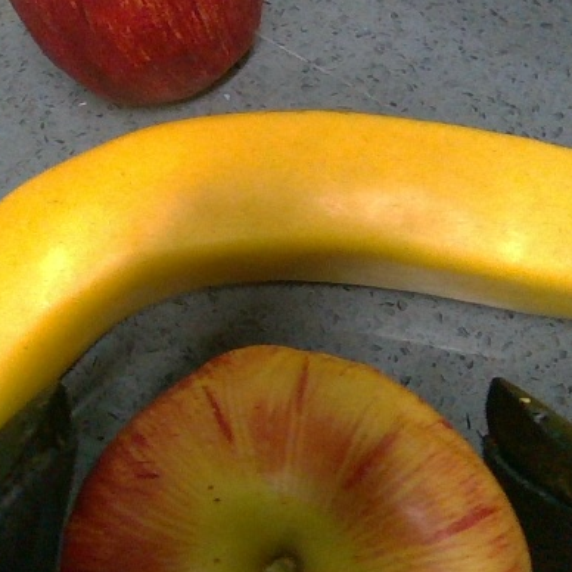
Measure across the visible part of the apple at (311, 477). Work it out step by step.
True span ≈ 5.3 cm
Edges: (86, 477), (494, 477)
Span in pixels = 494 - 86 = 408 px
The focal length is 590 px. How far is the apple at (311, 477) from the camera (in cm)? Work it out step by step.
Distance from the camera = focal length × true span / span in pixels = 590 × 5.3 / 408 = 7.7 cm
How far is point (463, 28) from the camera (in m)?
0.175
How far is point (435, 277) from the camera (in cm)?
12.7
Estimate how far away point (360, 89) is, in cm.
17.1
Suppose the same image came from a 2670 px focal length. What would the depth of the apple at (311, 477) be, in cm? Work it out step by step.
Distance from the camera = focal length × true span / span in pixels = 2670 × 5.3 / 408 = 34.7 cm
